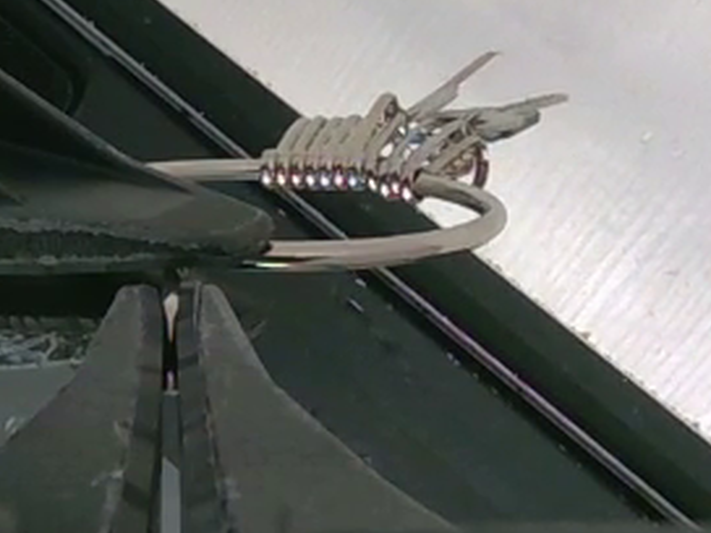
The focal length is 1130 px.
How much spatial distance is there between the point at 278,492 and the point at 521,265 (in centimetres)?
33.5

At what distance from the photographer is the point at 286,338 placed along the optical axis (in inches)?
17.97

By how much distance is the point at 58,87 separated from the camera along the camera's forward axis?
463mm

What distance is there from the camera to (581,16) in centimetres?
37.9

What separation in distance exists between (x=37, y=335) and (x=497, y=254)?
0.882ft

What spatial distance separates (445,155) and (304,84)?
0.19m

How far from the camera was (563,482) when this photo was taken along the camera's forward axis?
42.9 centimetres

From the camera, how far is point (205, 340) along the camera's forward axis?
11.8cm

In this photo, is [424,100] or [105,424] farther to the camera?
[424,100]

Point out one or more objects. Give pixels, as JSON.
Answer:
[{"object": "keyring", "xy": [411, 244]}]

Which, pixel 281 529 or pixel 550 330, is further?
pixel 550 330

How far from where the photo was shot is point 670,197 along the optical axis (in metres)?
0.39

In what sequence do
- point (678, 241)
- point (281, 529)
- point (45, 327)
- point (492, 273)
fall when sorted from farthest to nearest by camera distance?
point (492, 273) > point (678, 241) > point (45, 327) > point (281, 529)

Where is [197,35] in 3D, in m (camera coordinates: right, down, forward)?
(-0.063, -0.091, 0.435)

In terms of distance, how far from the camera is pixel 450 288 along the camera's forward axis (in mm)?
425

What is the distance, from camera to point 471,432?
1.434ft

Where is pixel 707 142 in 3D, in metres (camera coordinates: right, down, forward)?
(0.110, -0.041, 0.377)

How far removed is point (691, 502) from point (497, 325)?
86 millimetres
